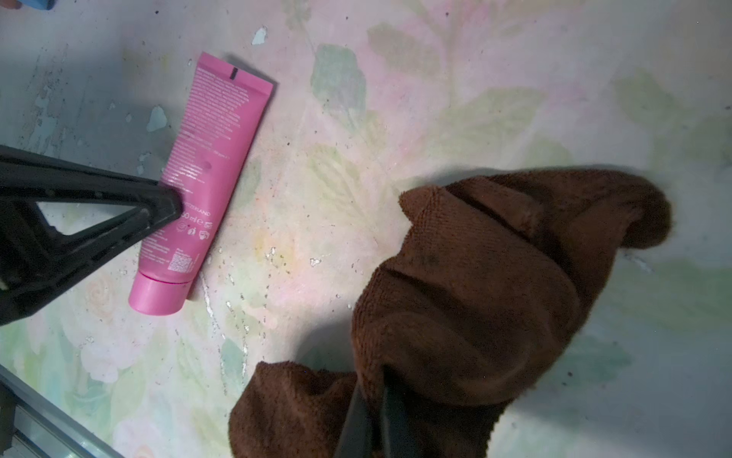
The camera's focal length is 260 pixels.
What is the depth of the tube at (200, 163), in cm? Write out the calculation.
Real size ≈ 15.3 cm
Edges: (143, 313), (237, 69)
Size in the image = √((237 − 143)² + (313 − 69)²) = 261 px
Depth = focal length × real size / size in the image = 260 × 15.3 / 261 = 15.2 cm
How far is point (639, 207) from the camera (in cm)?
9.4
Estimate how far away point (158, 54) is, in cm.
19.7
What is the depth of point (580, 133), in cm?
11.3
